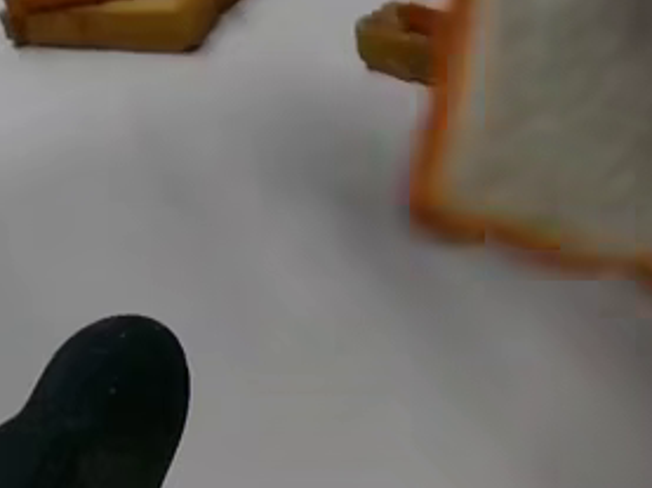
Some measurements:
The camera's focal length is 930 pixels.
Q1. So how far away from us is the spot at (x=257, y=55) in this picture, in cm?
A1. 44.9

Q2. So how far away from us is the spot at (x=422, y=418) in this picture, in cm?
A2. 24.6

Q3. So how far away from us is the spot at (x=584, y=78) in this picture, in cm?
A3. 16.7

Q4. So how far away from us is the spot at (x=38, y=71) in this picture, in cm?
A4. 48.4

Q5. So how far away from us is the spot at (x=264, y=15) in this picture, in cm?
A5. 48.5

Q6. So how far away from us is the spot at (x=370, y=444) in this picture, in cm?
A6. 24.4

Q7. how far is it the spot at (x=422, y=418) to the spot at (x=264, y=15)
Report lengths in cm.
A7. 29.4

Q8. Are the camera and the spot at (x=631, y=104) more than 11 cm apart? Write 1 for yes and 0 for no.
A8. 1

